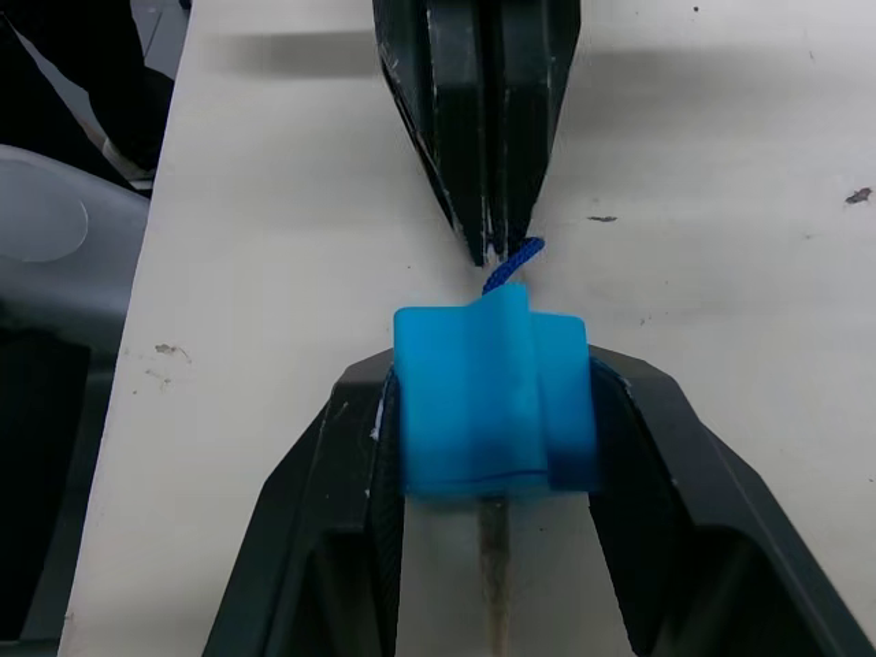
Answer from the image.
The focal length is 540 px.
the cyan block at (493, 397) real width: 2.9 cm
est. distance the cyan block at (493, 397) to the pale strip at (492, 553): 3.1 cm
